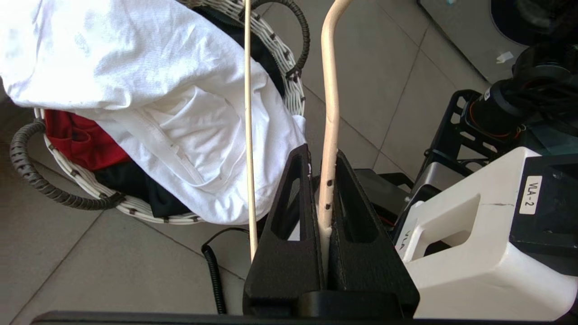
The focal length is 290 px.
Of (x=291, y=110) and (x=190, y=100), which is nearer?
(x=190, y=100)

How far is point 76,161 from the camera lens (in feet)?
1.167

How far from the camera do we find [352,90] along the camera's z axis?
1.059 m

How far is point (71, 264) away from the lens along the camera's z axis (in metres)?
0.585

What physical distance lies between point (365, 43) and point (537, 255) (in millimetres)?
1070

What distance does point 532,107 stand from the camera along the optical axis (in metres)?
0.503

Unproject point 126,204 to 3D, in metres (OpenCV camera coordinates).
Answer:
(-0.206, 0.048, 0.369)

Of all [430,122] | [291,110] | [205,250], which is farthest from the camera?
[430,122]

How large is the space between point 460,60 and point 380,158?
2.752ft

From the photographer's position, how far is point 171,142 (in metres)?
0.363

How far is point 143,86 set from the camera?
0.303 meters

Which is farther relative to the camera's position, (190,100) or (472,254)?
(190,100)

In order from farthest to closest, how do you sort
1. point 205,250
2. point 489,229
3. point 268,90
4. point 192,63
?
1. point 205,250
2. point 268,90
3. point 192,63
4. point 489,229

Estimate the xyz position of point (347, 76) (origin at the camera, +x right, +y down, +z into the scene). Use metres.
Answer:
(0.207, -0.325, 1.059)

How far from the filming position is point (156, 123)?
13.44 inches

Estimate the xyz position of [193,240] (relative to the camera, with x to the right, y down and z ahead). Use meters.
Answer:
(-0.231, 0.179, 0.707)

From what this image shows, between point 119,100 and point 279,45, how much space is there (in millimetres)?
298

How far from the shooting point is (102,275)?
0.607 metres

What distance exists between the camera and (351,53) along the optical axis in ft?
3.579

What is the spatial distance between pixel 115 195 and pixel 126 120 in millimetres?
102

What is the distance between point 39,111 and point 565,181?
53.8 centimetres

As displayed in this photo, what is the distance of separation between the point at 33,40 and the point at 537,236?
0.474 metres

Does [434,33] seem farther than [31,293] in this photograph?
Yes
